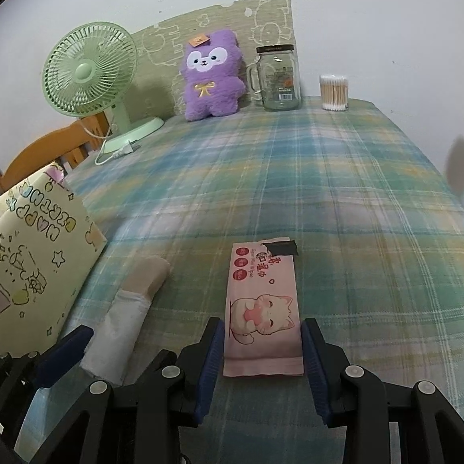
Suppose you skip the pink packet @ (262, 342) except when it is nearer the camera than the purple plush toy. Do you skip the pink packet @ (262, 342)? No
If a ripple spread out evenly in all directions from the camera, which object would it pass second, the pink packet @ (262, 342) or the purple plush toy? The purple plush toy
